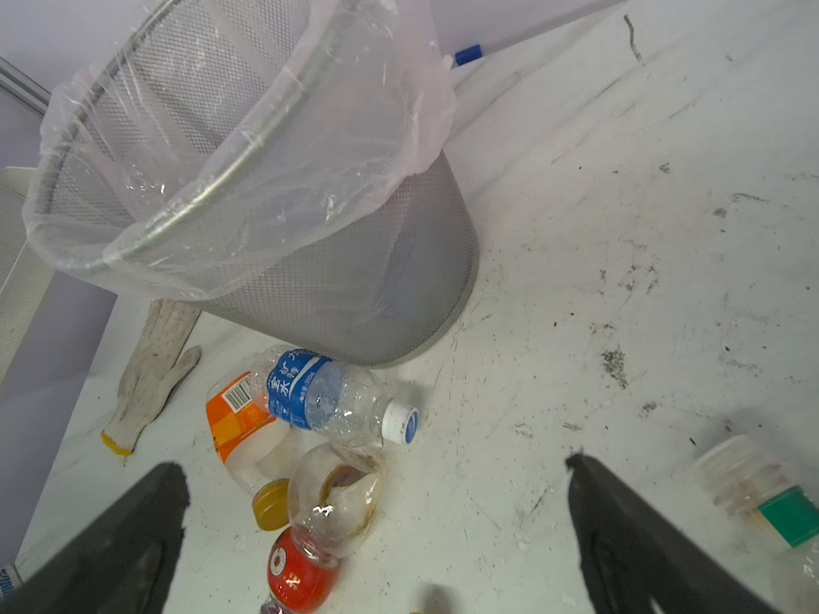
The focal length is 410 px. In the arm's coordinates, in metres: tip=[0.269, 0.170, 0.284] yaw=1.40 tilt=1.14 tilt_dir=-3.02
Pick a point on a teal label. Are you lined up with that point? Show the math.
Teal label: pixel (798, 517)
Where the gripper would land, going straight down: (567, 518)
Gap right in the picture ≈ 0.116 m
Gap up in the picture ≈ -0.002 m
Picture right, in the arm's axes = (cos(yaw), sin(yaw)) = (cos(1.40), sin(1.40)) = (0.170, 0.985)
Picture up, in the arm's axes = (-sin(yaw), cos(yaw)) = (-0.985, 0.170)
Move = gap right × picture right + gap up × picture up = 0.116 × (0.170, 0.985) + (-0.002) × (-0.985, 0.170) = (0.022, 0.114) m
New position = tip + move = (0.269, 0.170) + (0.022, 0.114) = (0.291, 0.284) m
Distance to move = √(0.022² + 0.114²) = 0.116 m
Lined up (within 0.02 m)? 0.116 ≥ 0.02, so no
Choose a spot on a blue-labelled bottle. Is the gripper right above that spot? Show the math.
Blue-labelled bottle: pixel (330, 399)
Where the gripper would land, going straight down: (567, 518)
Gap right in the picture ≈ -0.162 m
Gap up in the picture ≈ 0.084 m
Picture right, in the arm's axes = (cos(yaw), sin(yaw)) = (cos(1.40), sin(1.40)) = (0.170, 0.985)
Picture up, in the arm's axes = (-sin(yaw), cos(yaw)) = (-0.985, 0.170)
Move = gap right × picture right + gap up × picture up = -0.162 × (0.170, 0.985) + 0.084 × (-0.985, 0.170) = (-0.110, -0.145) m
New position = tip + move = (0.269, 0.170) + (-0.110, -0.145) = (0.159, 0.025) m
Distance to move = √((-0.110)² + (-0.145)²) = 0.182 m
Lined up (within 0.02 m)? 0.182 ≥ 0.02, so no
